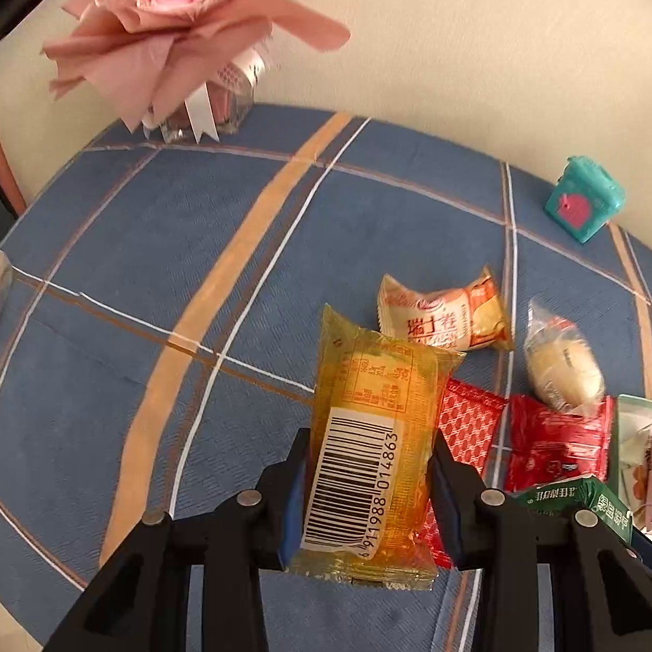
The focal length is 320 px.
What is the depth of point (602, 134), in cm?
29.1
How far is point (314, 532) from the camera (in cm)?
9.0
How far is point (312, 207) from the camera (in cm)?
26.3
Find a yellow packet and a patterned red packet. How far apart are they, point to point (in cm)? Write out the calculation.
Yellow packet: at (378, 386), depth ≈ 10.8 cm
Patterned red packet: at (472, 412), depth ≈ 20.0 cm
Gap across the image ≈ 7.0 cm
Depth gap = 20.0 - 10.8 = 9.2 cm
Total distance = √(gap across the image² + depth gap²) = √(7.0² + 9.2²) = 11.6 cm
